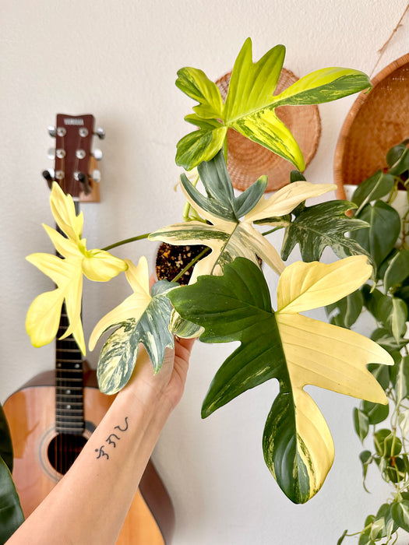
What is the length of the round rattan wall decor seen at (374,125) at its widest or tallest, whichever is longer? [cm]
32.0 centimeters
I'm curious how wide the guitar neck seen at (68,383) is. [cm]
5.6 centimeters
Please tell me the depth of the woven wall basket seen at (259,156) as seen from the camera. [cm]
111.0 centimeters
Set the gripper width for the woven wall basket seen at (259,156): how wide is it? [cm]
26.4 centimeters
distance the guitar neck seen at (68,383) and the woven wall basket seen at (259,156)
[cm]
62.5 centimeters
